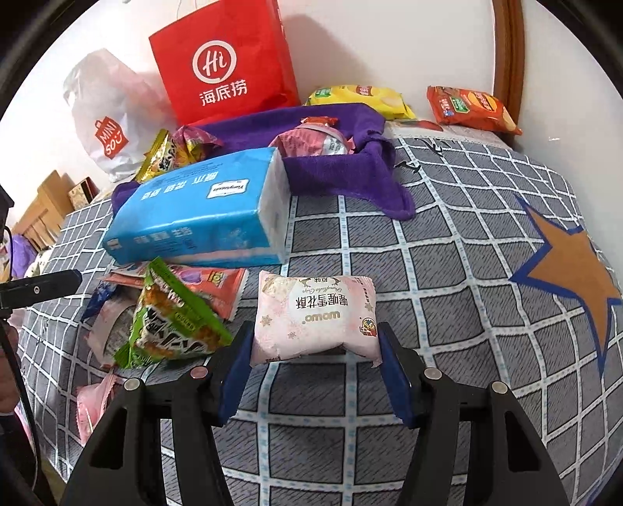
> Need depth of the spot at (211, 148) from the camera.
308 millimeters
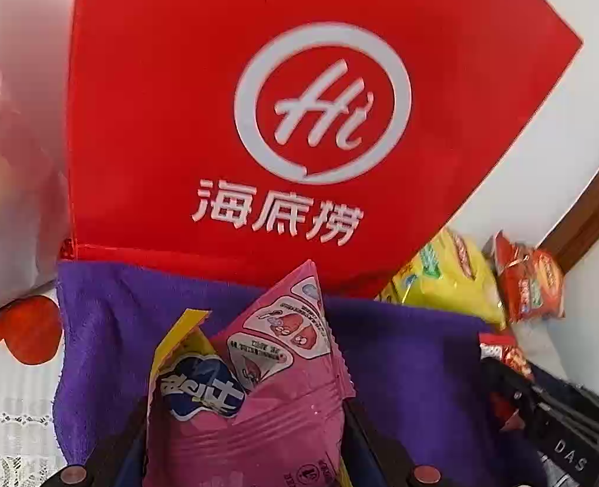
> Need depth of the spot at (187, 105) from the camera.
140 millimeters
